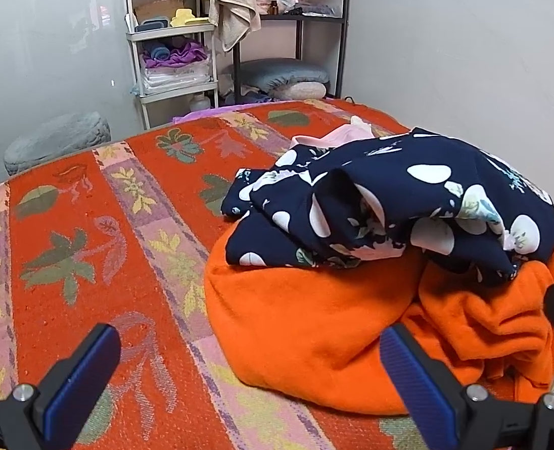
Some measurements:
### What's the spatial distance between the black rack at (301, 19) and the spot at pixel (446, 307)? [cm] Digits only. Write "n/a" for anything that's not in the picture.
128.4

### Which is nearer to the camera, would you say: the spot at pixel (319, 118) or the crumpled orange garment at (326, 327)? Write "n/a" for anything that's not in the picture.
crumpled orange garment at (326, 327)

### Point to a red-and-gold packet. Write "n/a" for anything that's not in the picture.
n/a

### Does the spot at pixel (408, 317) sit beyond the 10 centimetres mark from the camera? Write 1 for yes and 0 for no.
1

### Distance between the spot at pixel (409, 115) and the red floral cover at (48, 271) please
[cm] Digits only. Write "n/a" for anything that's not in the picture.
134.5

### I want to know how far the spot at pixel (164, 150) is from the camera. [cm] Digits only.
47.7

